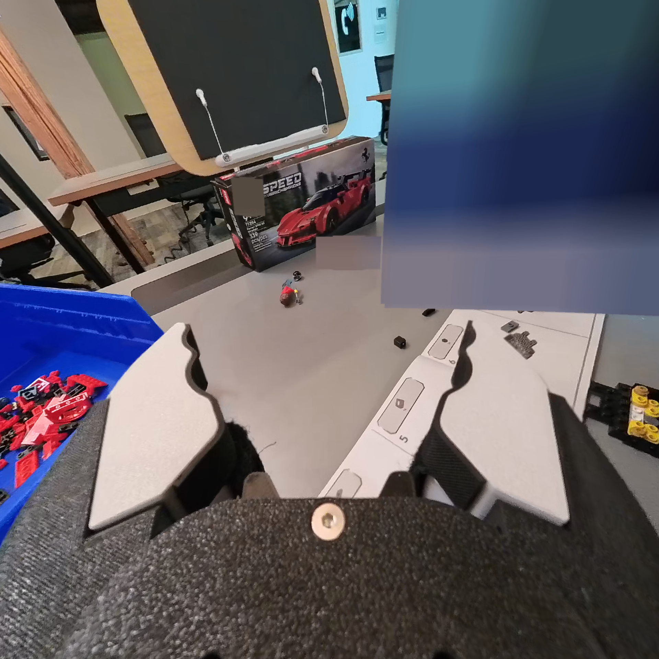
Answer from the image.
Depth of the spot at pixel (310,401) from the viewer?
264 millimeters
What's the depth to the spot at pixel (163,477)?
61 millimeters
Compute the depth of the spot at pixel (287,120) in camera coordinates.
480 millimeters
Could you estimate how far the spot at pixel (77,194) is from the camera?
1232 millimeters
Estimate how far from the lens the spot at pixel (287,493) is.
206 millimeters
Which one's nearer, the spot at pixel (11,441) or the spot at pixel (69,279)?
the spot at pixel (11,441)
